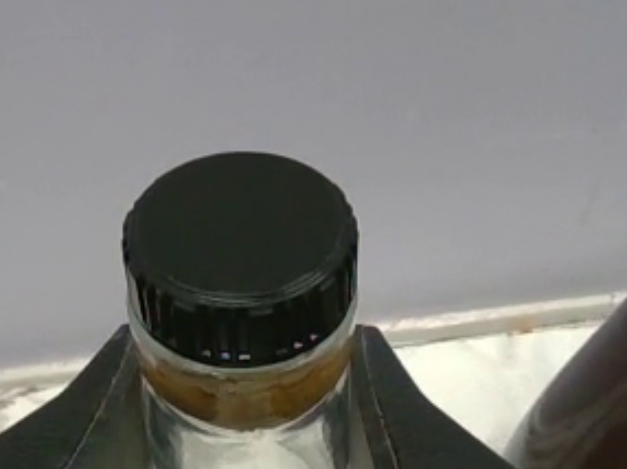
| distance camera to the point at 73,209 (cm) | 34.5 |
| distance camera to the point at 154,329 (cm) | 10.3 |
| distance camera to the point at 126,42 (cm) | 29.2 |
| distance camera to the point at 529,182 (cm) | 38.4 |
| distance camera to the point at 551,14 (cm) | 31.9 |
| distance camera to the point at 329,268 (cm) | 9.9 |
